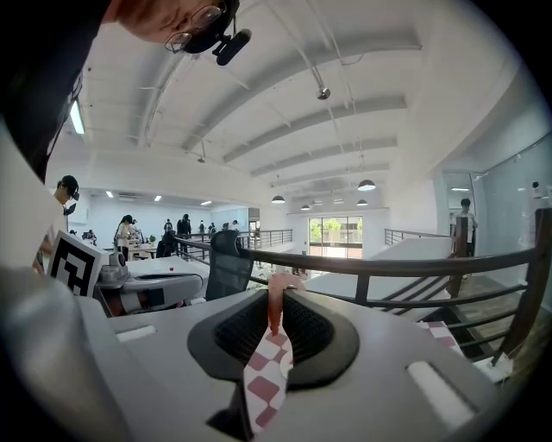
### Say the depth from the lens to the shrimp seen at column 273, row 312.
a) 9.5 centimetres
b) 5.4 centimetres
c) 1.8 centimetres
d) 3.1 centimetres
a)

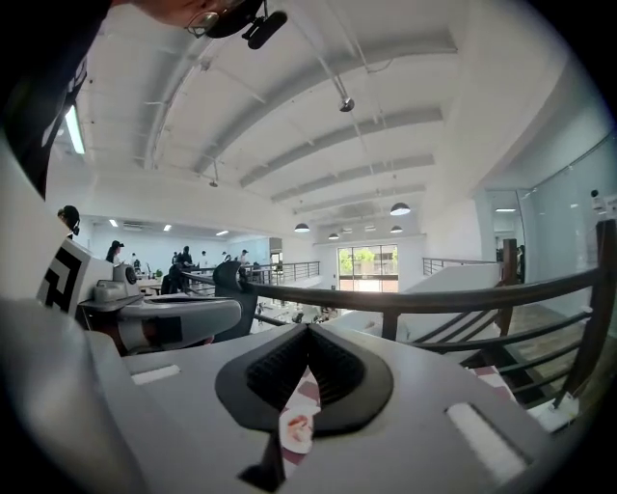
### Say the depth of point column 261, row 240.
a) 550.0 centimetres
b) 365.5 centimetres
a)

